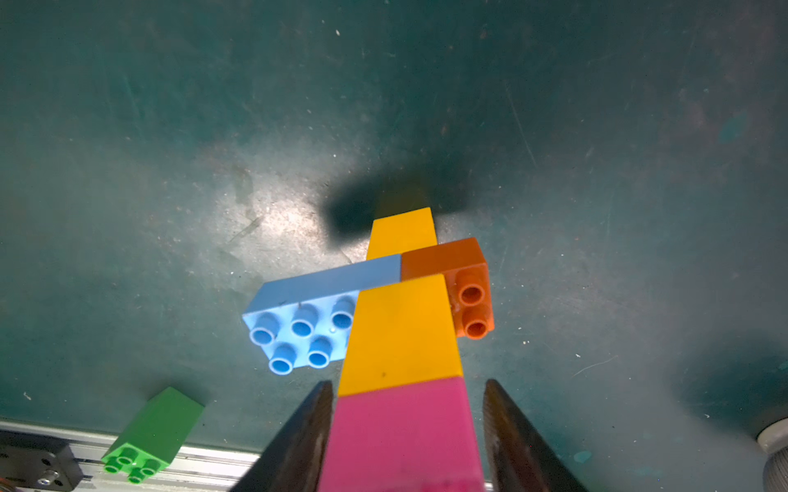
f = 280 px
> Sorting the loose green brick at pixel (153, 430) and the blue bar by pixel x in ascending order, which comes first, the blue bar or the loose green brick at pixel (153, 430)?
the loose green brick
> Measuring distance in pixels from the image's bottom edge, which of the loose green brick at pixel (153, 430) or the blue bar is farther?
the blue bar
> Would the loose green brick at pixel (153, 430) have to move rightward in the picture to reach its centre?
yes
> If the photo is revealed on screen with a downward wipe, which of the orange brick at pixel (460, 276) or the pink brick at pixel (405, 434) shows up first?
the orange brick
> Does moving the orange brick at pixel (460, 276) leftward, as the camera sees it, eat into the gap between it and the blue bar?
yes
